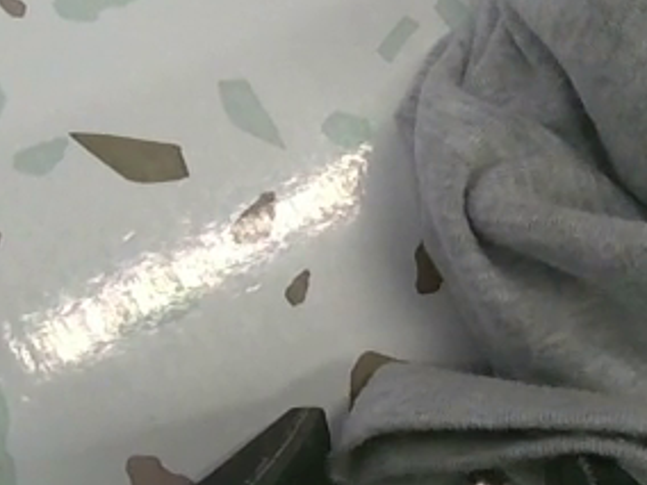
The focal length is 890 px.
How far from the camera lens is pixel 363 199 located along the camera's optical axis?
0.16m

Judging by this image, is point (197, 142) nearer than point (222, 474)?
No

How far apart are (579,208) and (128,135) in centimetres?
7.6

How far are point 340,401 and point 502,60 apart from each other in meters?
0.07

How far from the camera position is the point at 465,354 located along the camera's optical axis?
163 mm

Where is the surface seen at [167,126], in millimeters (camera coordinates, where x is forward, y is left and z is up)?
(159, 26, 20)

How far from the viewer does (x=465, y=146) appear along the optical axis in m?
0.14

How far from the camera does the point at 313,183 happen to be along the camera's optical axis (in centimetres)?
16.3

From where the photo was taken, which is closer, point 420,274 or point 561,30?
point 561,30

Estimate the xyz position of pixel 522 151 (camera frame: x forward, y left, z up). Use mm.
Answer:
(144, -33, 15)

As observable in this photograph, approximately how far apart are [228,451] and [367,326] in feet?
0.10

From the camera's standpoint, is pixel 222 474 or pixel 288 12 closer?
pixel 222 474

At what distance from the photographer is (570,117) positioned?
0.14 meters

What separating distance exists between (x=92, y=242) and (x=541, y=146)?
7.5cm

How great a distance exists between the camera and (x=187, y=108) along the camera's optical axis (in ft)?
0.53

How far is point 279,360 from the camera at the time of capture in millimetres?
155

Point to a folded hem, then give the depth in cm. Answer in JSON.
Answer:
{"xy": [493, 424], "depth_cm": 13.1}

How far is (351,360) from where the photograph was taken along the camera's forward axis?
0.16 m
